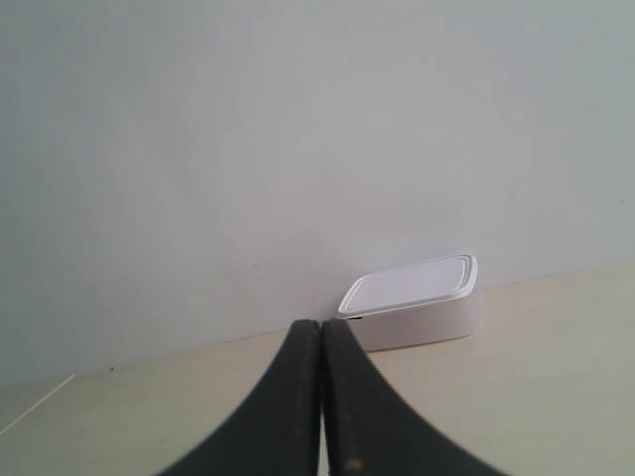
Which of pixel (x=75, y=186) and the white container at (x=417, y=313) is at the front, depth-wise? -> The white container at (x=417, y=313), by the look of it.
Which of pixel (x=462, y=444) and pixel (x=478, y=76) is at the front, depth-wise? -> Pixel (x=462, y=444), by the look of it.
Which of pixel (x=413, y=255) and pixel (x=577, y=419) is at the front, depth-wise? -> Pixel (x=577, y=419), by the look of it.
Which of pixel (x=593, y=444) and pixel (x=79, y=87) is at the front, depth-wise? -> Pixel (x=593, y=444), by the look of it.
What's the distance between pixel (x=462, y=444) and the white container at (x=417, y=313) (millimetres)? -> I'd say 206 mm.
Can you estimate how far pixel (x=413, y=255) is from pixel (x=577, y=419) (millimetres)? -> Looks like 365 mm.
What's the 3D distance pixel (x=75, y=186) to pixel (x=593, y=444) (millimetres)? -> Close to 861 mm.
